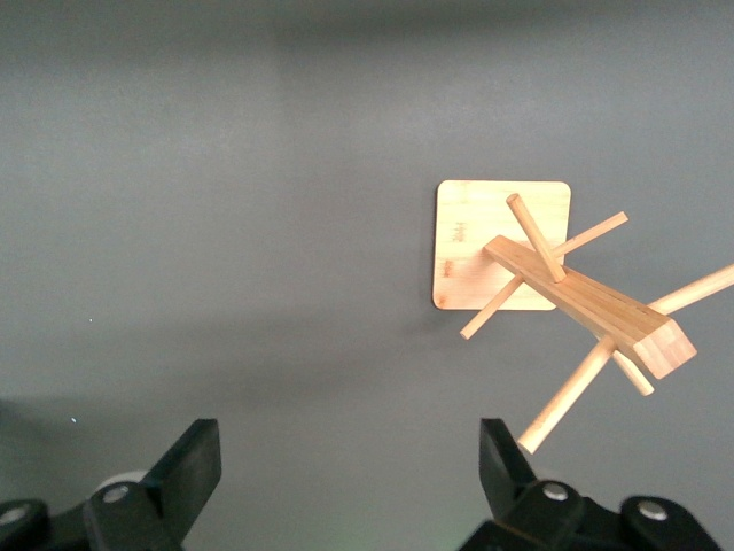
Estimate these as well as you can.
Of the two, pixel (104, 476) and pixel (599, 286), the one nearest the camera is pixel (599, 286).
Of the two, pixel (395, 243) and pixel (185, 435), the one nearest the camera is pixel (185, 435).
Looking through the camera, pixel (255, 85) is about 52 cm away.
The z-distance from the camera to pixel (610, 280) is 57 cm.
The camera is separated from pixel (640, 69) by 51 cm.
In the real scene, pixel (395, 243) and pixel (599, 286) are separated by 30 cm, point to point.
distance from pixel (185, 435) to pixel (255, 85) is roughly 48 cm
